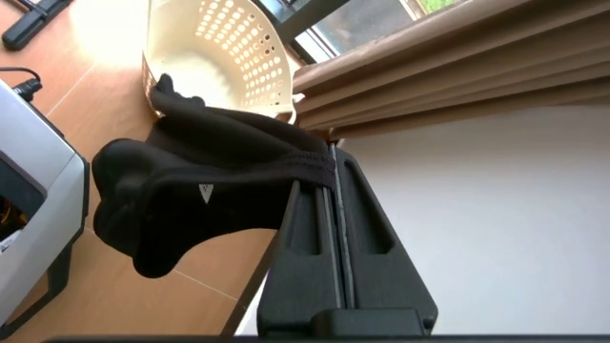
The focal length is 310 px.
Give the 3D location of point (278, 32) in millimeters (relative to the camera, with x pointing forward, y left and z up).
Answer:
(1131, 93, 513)

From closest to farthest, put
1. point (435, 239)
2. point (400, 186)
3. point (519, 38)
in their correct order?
point (519, 38)
point (435, 239)
point (400, 186)

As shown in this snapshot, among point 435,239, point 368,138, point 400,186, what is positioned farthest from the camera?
point 368,138

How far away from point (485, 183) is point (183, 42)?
978 millimetres

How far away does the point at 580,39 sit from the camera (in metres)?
0.569

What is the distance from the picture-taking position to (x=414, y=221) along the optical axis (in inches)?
32.94

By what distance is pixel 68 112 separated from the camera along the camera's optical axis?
0.875 m

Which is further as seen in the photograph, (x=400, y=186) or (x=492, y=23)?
(x=400, y=186)

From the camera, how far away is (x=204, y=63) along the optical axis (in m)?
1.057

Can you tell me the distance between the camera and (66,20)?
2.860 ft

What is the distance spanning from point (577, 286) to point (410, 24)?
2.123ft

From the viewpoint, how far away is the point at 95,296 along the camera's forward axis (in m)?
0.912

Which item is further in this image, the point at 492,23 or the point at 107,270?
the point at 107,270

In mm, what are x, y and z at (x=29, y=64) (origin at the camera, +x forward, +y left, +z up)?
(826, 750, 294)

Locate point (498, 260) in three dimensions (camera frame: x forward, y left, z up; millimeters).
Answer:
(632, -401, -183)

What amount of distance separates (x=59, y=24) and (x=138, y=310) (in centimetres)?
88.7

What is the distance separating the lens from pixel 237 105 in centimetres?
110.2

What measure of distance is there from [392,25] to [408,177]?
54.0 centimetres

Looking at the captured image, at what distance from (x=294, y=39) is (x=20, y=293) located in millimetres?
1134

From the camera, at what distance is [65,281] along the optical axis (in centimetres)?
69.1

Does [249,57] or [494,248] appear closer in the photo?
[494,248]

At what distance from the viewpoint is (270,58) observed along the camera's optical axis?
38.74 inches

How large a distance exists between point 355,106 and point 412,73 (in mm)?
260
